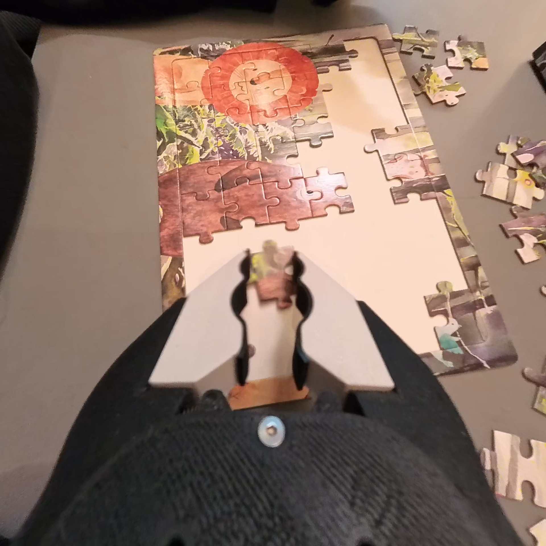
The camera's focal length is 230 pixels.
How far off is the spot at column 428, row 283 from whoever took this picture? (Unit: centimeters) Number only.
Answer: 15.5
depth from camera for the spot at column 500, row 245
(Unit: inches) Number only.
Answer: 6.3
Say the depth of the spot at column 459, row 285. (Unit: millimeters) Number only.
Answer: 154
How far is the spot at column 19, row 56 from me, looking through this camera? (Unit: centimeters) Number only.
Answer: 18.5
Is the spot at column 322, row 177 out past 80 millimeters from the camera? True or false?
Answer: True
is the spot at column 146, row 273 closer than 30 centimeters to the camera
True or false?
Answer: True
